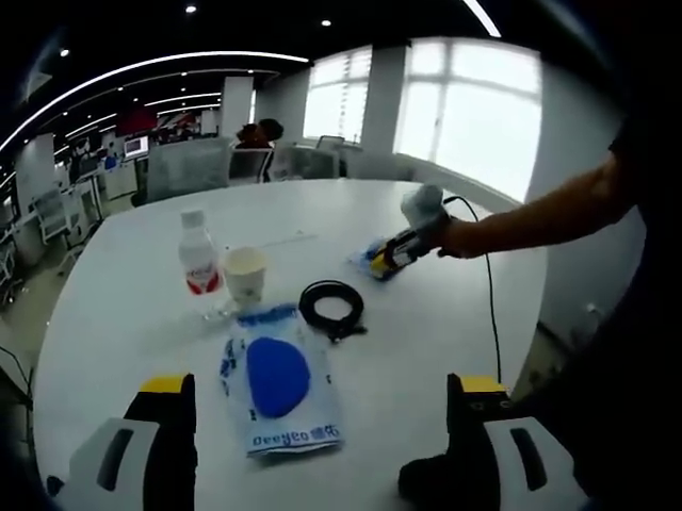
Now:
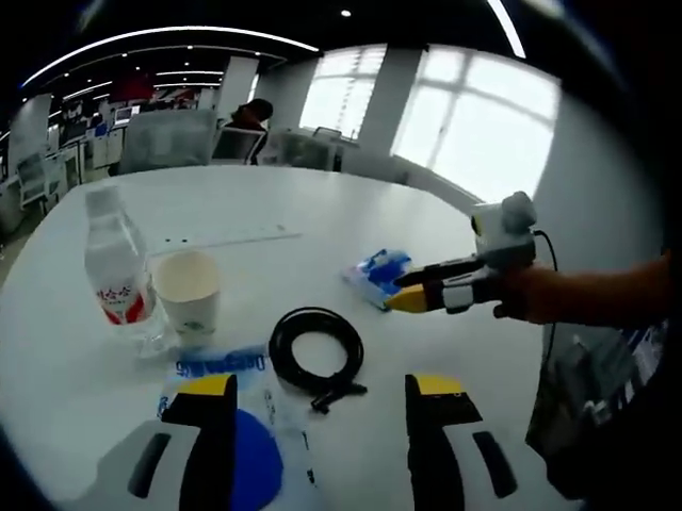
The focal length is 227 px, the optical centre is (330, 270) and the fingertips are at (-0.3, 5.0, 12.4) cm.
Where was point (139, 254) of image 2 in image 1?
[215, 249]
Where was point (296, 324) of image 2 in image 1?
[316, 292]
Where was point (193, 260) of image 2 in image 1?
[247, 251]
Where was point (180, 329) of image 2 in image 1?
[239, 297]
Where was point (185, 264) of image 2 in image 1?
[242, 254]
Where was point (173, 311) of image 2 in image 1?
[235, 284]
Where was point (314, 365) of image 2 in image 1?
[329, 313]
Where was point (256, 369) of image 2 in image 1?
[291, 317]
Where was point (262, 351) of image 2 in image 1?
[295, 306]
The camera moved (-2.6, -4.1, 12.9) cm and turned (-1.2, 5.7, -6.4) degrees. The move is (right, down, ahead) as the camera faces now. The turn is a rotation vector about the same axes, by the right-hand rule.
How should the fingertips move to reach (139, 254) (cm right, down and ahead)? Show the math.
In image 1: (215, 249)
Lens distortion: too large to triangulate
Depth ≈ 13.3 cm
Right of the camera ≈ -15.3 cm
Down from the camera ≈ -1.3 cm
From the fingertips = (right, down, depth) - fingertips = (-15.3, -1.3, 13.3) - (-0.3, 5.0, 12.4) = (-15.0, -6.3, 0.9) cm
Between the fingers? no
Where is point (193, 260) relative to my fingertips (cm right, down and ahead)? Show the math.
In image 1: (247, 251)
Lens distortion: too large to triangulate
Depth ≈ 20.0 cm
Right of the camera ≈ -13.9 cm
Down from the camera ≈ -1.1 cm
From the fingertips = (right, down, depth) - fingertips = (-13.9, -1.1, 20.0) - (-0.3, 5.0, 12.4) = (-13.6, -6.1, 7.6) cm
Between the fingers? no
